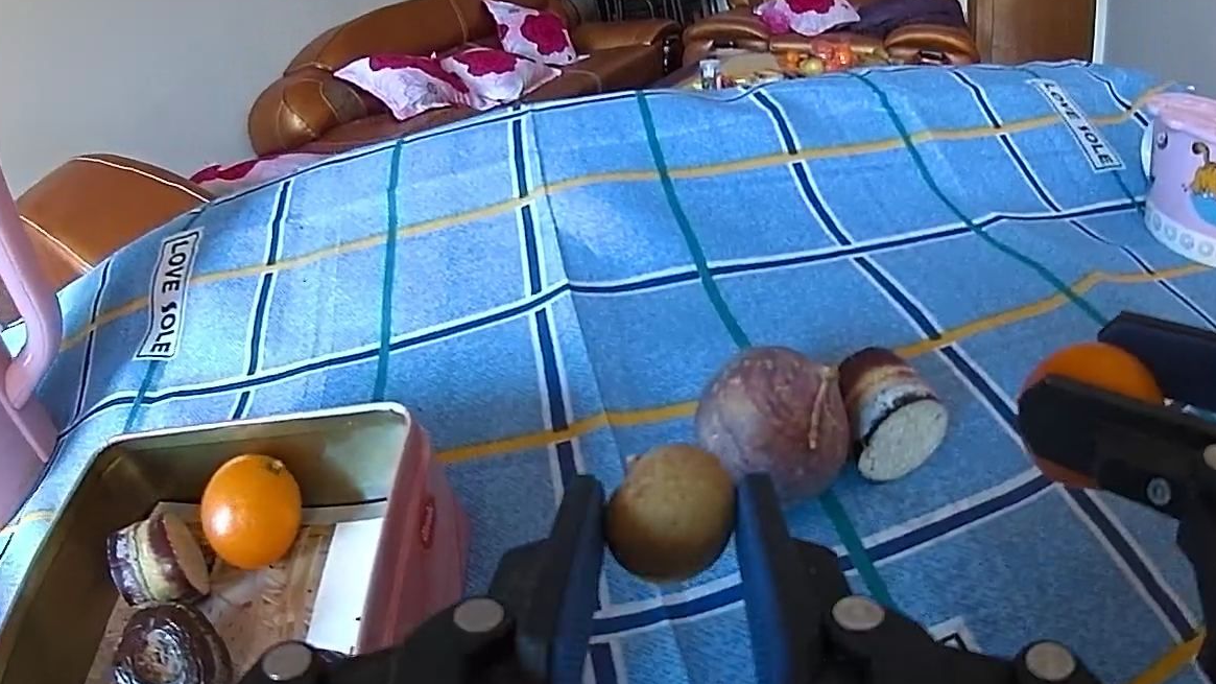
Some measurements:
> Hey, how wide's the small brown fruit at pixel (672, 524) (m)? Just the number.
0.022
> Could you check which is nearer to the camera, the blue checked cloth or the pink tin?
pink tin
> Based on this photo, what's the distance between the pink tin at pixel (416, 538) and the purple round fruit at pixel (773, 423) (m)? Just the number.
0.097
